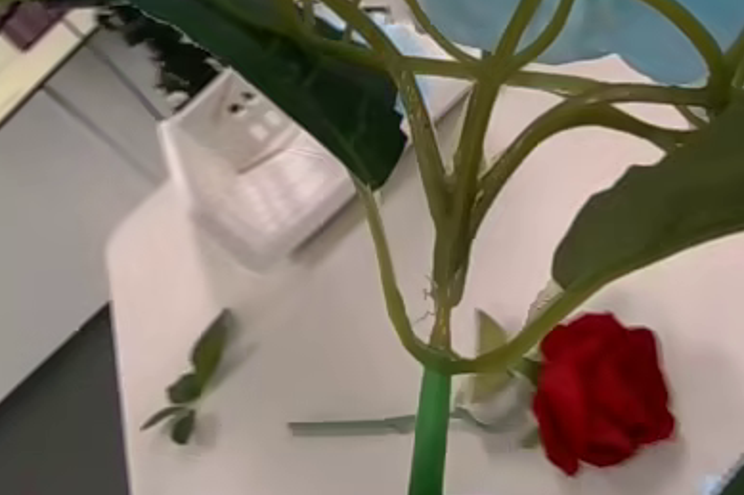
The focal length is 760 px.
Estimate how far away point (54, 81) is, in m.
2.269
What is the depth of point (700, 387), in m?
0.423
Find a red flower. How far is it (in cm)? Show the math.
Pixel: (601, 390)
Opposite edges: (579, 316), (617, 465)
Apparent span = √((617 - 579)² + (465 - 316)²) = 154 px
Physical span ≈ 8.2 cm
Distance from the camera = focal length · physical span / apparent span = 760 · 8.2 / 154 = 40.5 cm
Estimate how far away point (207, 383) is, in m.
0.707
